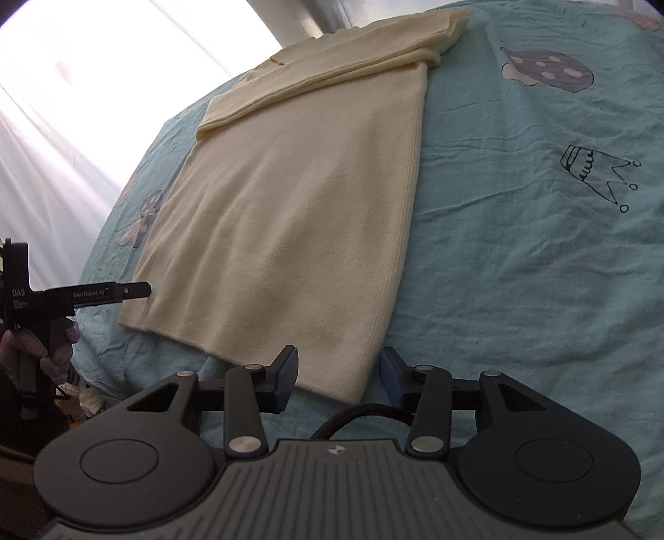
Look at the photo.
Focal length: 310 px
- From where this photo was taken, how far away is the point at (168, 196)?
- Approx. 16.3 inches.
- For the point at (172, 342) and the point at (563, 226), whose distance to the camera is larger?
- The point at (172, 342).
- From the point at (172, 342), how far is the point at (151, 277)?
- Approx. 4.8 inches.
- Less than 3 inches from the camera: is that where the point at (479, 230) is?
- Nope.
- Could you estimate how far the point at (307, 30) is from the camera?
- Approx. 19.0 inches.
